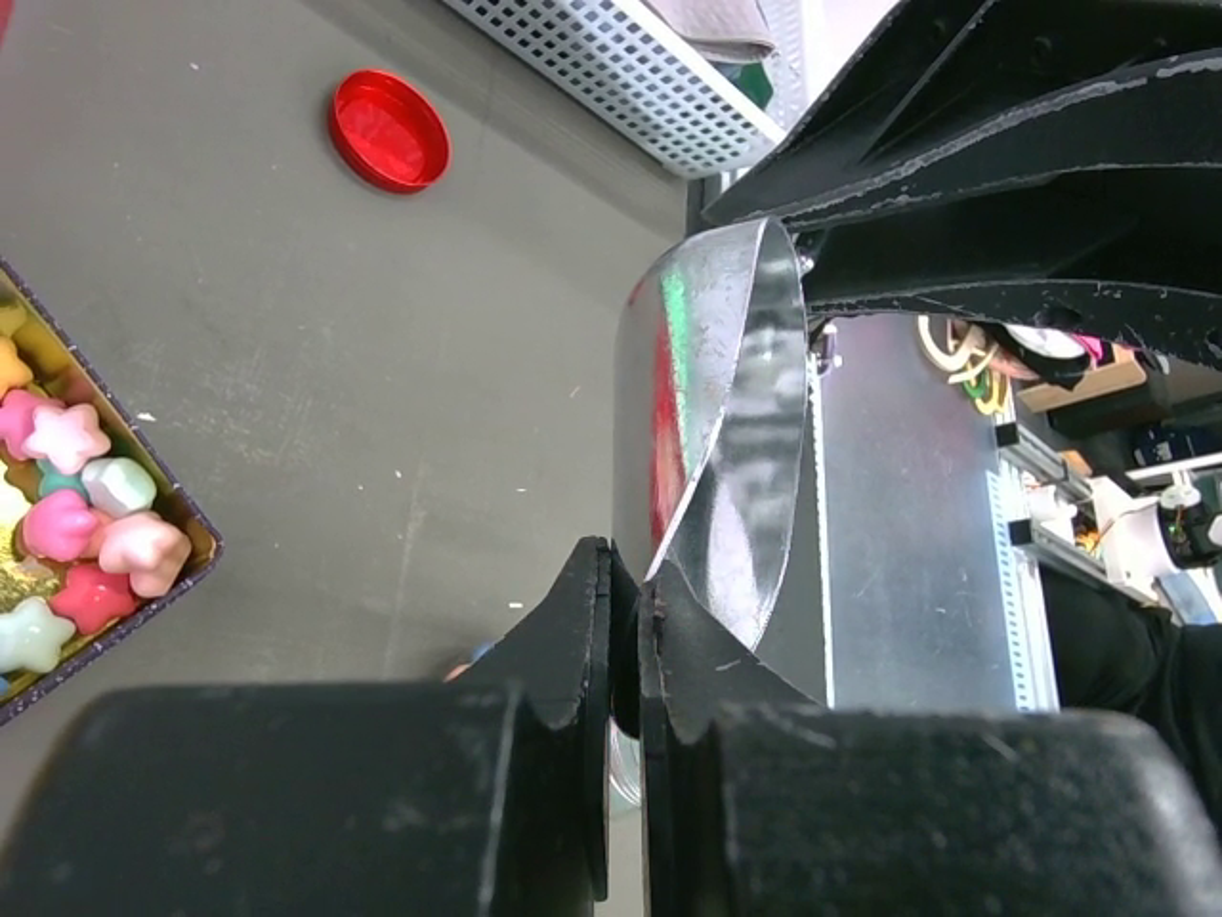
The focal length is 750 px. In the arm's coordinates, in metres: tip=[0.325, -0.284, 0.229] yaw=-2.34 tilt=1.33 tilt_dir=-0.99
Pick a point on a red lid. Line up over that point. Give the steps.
Red lid: pixel (388, 132)
Spot straight below the gripper: (625, 555)
Offset right in the picture ≈ 0.007 m, ignoring height (the point only appears left of the landing spot because of the viewpoint)
Offset up in the picture ≈ 0.274 m
Picture right, in the arm's axes = (cos(yaw), sin(yaw)) = (cos(-2.34), sin(-2.34)) = (-0.696, -0.718)
Picture up, in the arm's axes = (-sin(yaw), cos(yaw)) = (0.718, -0.696)
Move = offset right · picture right + offset up · picture up = 0.007 · (-0.696, -0.718) + 0.274 · (0.718, -0.696) = (0.192, -0.196) m
New position = tip + move = (0.325, -0.284) + (0.192, -0.196) = (0.517, -0.480) m
Length of the move = √(0.192² + (-0.196)²) = 0.274 m
Already lined up (within 0.02 m)? 0.274 ≥ 0.02, so no
